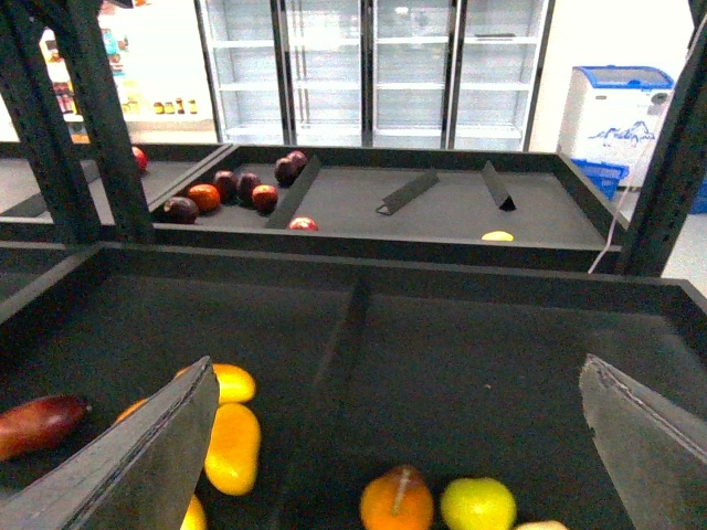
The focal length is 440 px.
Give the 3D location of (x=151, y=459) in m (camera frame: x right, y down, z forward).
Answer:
(-0.034, 0.032, 0.073)

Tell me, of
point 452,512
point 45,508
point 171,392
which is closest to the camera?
point 45,508

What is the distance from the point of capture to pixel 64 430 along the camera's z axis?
1.781ft

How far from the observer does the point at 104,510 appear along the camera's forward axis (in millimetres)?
62

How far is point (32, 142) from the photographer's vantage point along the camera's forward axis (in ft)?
2.767

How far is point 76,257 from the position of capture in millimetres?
883

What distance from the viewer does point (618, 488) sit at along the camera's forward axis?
86 millimetres

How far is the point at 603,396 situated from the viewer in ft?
0.292

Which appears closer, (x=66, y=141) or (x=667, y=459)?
(x=667, y=459)

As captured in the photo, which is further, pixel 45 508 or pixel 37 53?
pixel 37 53

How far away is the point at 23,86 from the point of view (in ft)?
2.602

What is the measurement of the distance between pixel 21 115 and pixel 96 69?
0.191 meters

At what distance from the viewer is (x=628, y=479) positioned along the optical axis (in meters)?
0.083

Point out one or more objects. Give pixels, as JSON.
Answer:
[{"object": "dark red mango", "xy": [39, 424]}]

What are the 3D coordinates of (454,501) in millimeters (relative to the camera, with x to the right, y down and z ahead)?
(102, 235, 442)

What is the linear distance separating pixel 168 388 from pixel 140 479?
0.019m

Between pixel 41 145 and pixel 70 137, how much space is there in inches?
2.43

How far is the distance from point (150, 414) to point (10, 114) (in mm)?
1011
